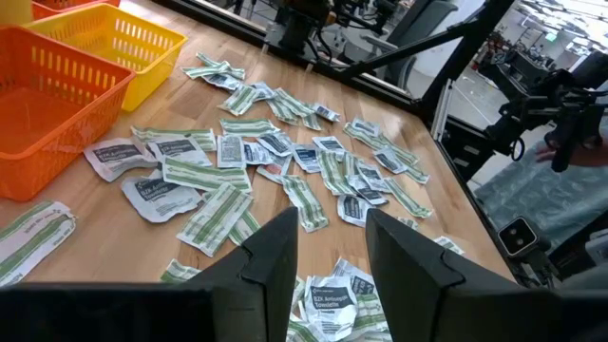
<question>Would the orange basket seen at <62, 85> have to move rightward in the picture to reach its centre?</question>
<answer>yes</answer>
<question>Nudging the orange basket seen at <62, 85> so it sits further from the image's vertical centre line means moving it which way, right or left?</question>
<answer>left</answer>
